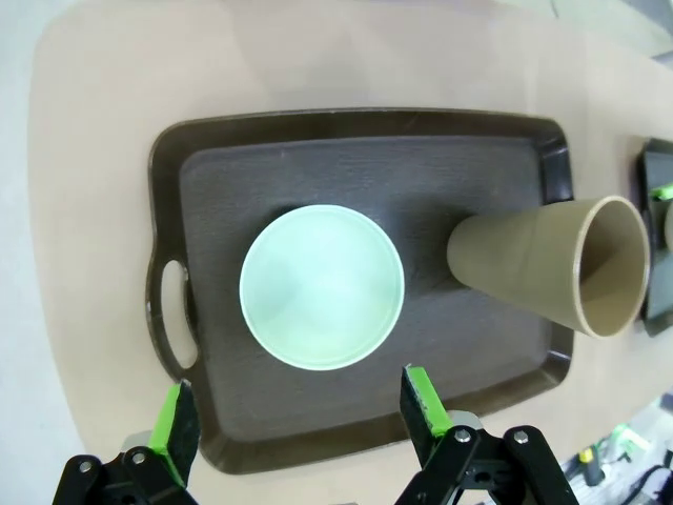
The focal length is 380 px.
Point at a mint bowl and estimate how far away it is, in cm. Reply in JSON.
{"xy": [321, 287], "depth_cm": 30.3}
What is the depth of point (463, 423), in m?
0.105
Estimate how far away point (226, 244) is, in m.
0.295
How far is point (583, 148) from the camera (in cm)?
37.1
